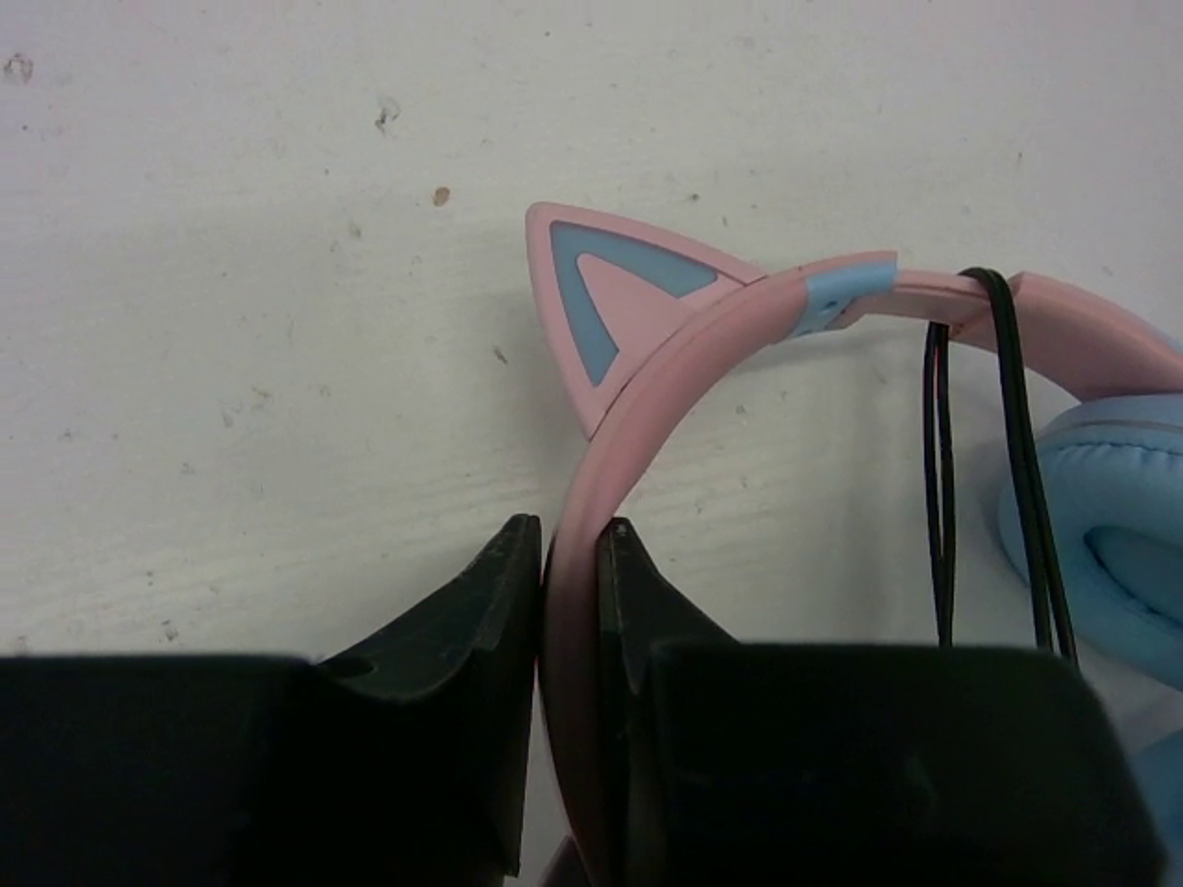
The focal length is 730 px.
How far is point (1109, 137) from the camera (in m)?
0.232
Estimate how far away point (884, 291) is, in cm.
15.8
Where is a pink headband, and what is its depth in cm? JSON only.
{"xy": [662, 313], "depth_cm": 14.3}
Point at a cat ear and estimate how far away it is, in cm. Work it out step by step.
Location: (618, 281)
Edge pixels: (537, 204), (662, 340)
Size in pixels = √((662 − 537)² + (340 − 204)²) = 185 px
Physical size ≈ 3.8 cm
Depth = focal length × physical size / size in pixels = 730 × 3.8 / 185 = 15.0 cm
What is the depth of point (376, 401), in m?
0.180
